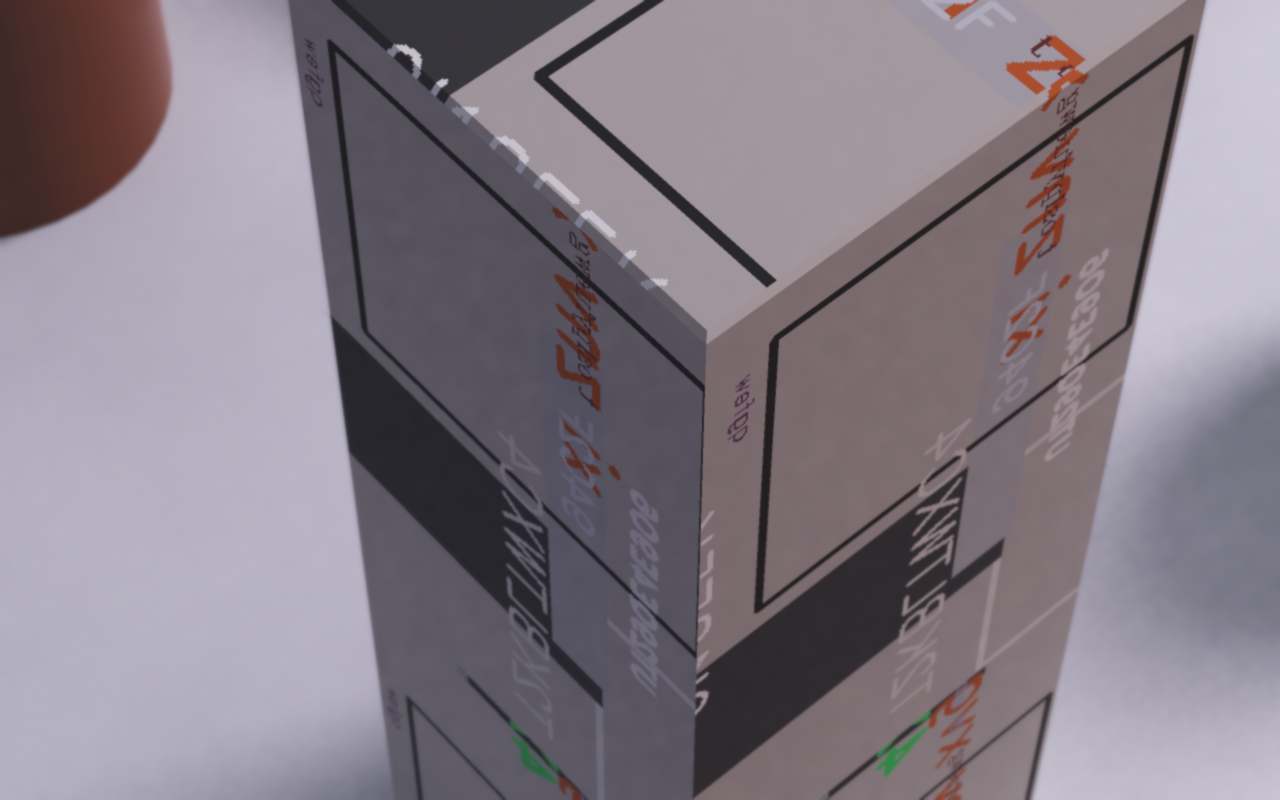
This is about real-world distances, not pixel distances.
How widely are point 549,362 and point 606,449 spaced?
11mm

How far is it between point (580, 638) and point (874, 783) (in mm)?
64

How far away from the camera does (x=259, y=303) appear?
0.565 metres

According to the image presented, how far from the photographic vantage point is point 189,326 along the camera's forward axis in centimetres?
56.2

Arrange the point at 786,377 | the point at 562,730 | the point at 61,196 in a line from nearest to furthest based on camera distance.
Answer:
the point at 786,377 → the point at 562,730 → the point at 61,196

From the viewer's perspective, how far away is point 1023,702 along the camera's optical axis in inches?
17.96

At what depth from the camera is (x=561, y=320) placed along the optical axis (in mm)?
338

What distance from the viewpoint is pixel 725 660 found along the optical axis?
1.209ft

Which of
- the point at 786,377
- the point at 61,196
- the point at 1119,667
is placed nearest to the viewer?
the point at 786,377

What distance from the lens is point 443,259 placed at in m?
0.354

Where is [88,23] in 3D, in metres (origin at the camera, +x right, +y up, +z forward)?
(-0.094, 0.064, 0.545)

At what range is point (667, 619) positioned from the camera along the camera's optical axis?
363 millimetres

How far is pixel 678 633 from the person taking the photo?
36.2cm

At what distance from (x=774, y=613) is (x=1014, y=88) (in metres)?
0.073

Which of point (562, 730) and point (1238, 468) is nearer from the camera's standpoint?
point (562, 730)

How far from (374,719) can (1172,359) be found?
153 mm

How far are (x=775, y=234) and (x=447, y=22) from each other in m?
0.044

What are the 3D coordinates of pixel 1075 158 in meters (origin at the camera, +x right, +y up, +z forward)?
(0.047, 0.026, 0.345)

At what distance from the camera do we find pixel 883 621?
1.299 ft

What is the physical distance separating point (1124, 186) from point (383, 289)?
0.086 m

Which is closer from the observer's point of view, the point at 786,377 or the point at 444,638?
the point at 786,377

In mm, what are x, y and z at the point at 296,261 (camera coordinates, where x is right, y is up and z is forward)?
(-61, 25, 570)
